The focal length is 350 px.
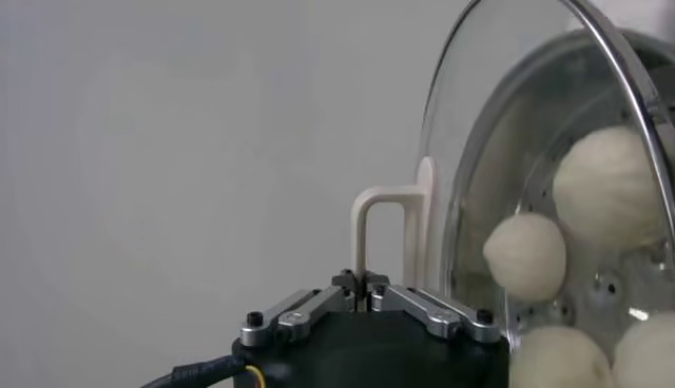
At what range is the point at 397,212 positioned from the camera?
0.58 m

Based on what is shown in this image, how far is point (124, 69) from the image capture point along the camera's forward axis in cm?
53.2

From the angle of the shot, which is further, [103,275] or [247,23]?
[103,275]

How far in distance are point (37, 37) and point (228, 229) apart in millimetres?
407

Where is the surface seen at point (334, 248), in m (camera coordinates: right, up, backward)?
(-0.005, -0.080, -0.577)

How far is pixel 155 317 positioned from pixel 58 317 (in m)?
0.17

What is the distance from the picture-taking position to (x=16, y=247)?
22.51 inches

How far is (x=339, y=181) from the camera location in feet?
1.84

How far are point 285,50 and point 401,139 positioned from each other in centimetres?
22.6

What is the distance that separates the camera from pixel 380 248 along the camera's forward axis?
58.2 cm

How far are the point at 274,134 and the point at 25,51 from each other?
397mm

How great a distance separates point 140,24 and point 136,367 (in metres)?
0.56

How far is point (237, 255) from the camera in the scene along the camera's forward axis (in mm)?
575

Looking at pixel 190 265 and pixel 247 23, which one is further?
pixel 190 265

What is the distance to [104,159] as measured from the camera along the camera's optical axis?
1.809 feet

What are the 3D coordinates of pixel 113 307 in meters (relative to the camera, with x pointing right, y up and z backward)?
(-0.380, -0.182, -0.584)

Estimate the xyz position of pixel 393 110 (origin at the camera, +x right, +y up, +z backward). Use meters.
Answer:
(0.088, 0.140, -0.546)

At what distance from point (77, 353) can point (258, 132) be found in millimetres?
495

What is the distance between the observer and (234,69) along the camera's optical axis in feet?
1.75

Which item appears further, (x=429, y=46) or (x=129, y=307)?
(x=129, y=307)

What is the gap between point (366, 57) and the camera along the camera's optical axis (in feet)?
1.74
